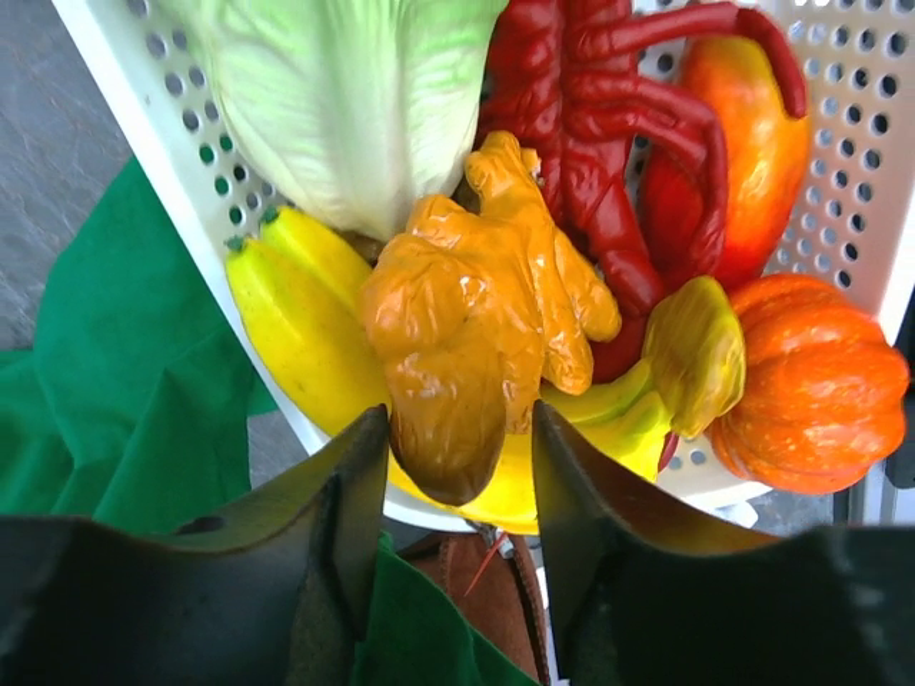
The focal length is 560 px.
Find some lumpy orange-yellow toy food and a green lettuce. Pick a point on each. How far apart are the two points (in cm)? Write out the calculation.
Lumpy orange-yellow toy food: at (481, 303), depth ≈ 14.6 cm
Green lettuce: at (348, 99), depth ≈ 15.3 cm
Gap across the image ≈ 6.7 cm
Depth gap = 15.3 − 14.6 = 0.7 cm
Total distance = √(gap across the image² + depth gap²) = √(6.7² + 0.7²) = 6.7 cm
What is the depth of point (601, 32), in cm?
18.2
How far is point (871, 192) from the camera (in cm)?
19.2
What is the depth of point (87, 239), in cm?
26.8
